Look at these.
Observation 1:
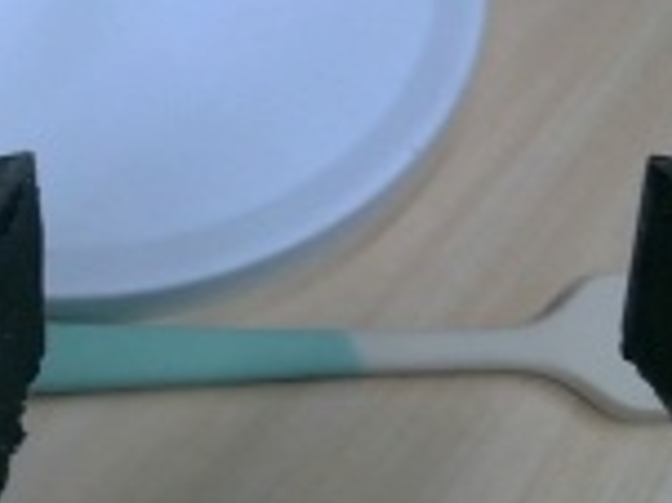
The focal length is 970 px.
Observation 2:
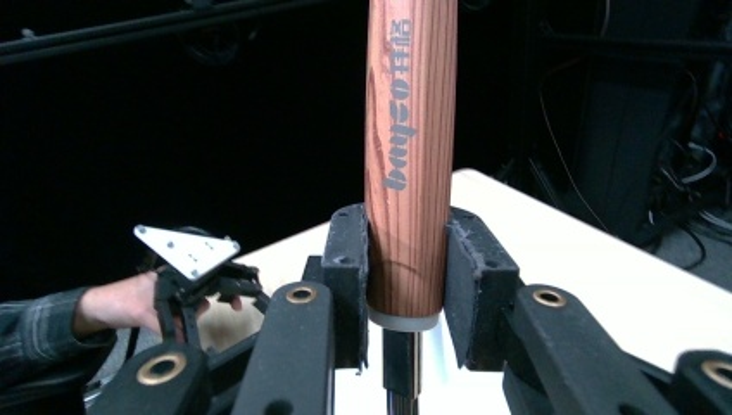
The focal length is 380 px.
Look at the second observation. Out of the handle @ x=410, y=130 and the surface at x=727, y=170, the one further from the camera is the surface at x=727, y=170.
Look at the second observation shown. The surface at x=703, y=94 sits 133.3 centimeters from the camera.
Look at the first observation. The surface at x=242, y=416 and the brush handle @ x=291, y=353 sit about 1.6 centimeters from each other.
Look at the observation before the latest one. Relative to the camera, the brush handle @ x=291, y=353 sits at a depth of 20.0 centimeters.
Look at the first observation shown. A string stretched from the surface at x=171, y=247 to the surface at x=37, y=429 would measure 4.5 centimeters.
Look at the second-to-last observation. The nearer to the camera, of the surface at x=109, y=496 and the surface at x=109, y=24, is the surface at x=109, y=496.
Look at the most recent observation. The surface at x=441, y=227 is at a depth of 9.3 centimeters.
